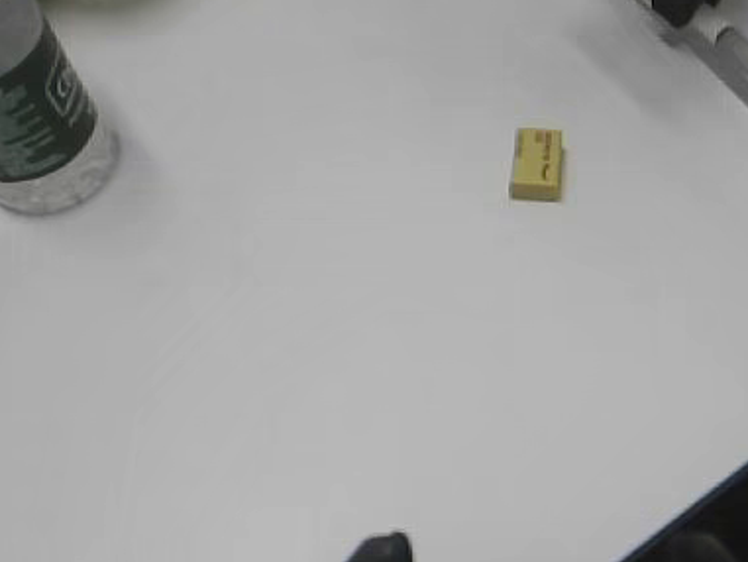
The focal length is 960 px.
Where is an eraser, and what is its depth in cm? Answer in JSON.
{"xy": [538, 146], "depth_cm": 42.2}
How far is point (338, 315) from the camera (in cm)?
39.4
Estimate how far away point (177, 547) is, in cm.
34.5
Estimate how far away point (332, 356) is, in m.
0.384
